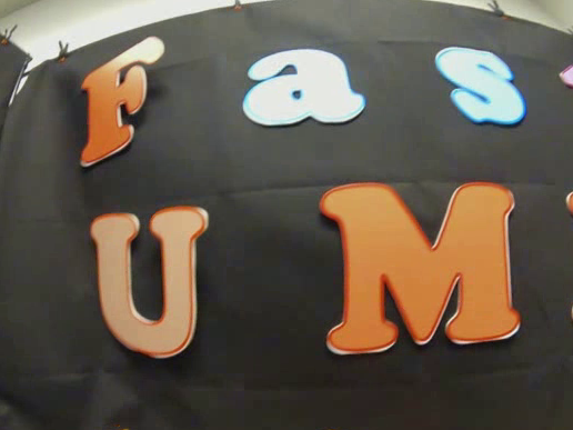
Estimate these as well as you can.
The surface at column 499, row 410 vs the surface at column 84, row 353, which is nearer the lens?
Answer:
the surface at column 499, row 410
What distance is the surface at column 146, row 241 from the camera at? Roughly is fine.
Answer:
The depth is 64 centimetres.
Say the depth of the surface at column 313, row 142. Roughly is fine.
Answer:
Around 65 centimetres.
Tell me the distance from the camera to the surface at column 211, row 351. Roughly is fine.
Answer:
Approximately 58 centimetres.
Distance of the surface at column 14, row 170 from the lens? Roughly is fine.
Answer:
The depth is 67 centimetres.
